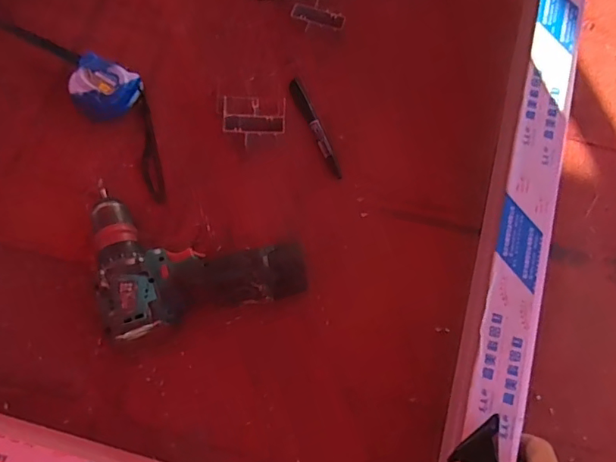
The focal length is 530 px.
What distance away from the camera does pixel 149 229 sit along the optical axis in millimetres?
563

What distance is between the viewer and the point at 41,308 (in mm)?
545

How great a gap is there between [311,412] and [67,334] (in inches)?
10.25

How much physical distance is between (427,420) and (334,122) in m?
0.336

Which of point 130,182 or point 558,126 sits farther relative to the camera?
point 130,182

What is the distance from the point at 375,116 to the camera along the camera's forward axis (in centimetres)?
60.9

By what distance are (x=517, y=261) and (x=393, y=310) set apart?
0.441ft

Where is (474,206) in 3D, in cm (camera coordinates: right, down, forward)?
(17.5, -2.6, 55.0)

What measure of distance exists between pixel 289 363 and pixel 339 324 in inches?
2.53

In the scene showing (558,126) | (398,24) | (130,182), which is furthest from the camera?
(398,24)

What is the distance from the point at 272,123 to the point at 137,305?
24.0cm

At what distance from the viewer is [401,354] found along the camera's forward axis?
0.529 metres

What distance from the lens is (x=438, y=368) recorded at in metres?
0.521

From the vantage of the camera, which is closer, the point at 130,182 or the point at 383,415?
the point at 383,415

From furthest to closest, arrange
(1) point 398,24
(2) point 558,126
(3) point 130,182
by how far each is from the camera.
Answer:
(1) point 398,24, (3) point 130,182, (2) point 558,126

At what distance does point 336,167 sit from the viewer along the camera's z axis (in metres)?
0.587

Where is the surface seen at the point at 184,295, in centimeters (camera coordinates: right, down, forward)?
(-12.1, 6.4, 51.7)

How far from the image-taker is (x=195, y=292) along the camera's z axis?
20.44 inches

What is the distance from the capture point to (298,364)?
527 millimetres

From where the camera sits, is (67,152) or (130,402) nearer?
(130,402)

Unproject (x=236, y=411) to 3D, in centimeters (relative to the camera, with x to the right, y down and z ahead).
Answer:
(-7.0, 17.7, 51.4)

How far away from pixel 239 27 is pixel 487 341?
0.470m

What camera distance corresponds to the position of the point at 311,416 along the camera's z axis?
513 millimetres
